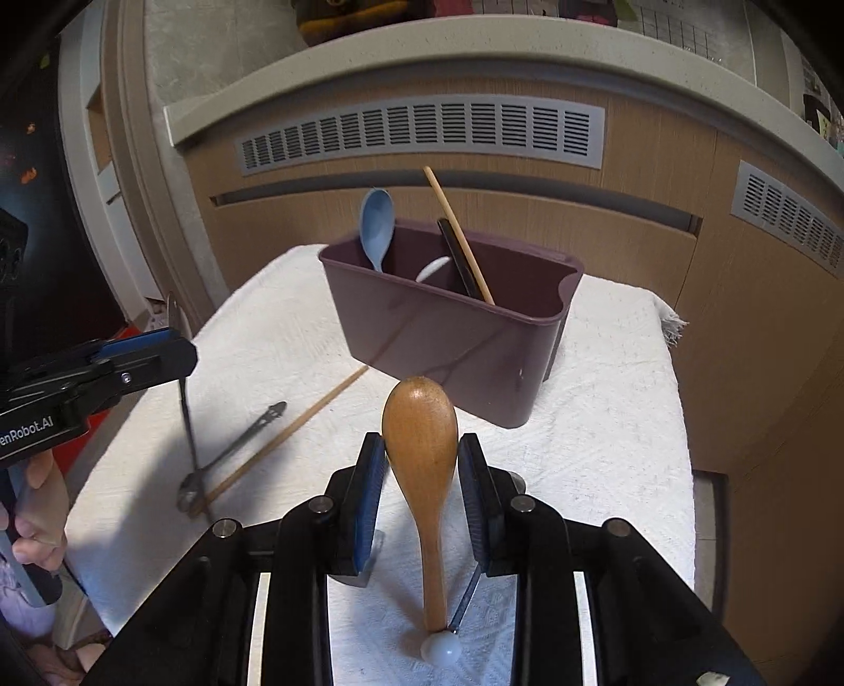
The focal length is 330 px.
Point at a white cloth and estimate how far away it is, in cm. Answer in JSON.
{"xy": [602, 448], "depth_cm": 21.0}
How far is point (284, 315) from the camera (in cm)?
36.4
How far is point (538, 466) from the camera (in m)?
0.208
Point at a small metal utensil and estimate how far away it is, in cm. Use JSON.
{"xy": [191, 489], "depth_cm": 20.3}
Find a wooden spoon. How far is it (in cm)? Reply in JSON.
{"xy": [420, 420], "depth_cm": 11.8}
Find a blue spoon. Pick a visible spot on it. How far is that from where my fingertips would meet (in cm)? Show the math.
Where the fingertips would meet: at (422, 448), depth ≈ 12.9 cm
Blue spoon: at (376, 225), depth ≈ 26.0 cm
Ahead = object depth − fingertip depth = 26.0 − 12.9 = 13.1 cm
Right of the fingertips ≈ -3.8 cm
Down from the fingertips ≈ -15.0 cm
Distance = √(ahead² + right² + down²) = √(13.1² + (-3.8)² + (-15.0)²) = 20.3 cm
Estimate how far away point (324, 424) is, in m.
0.249
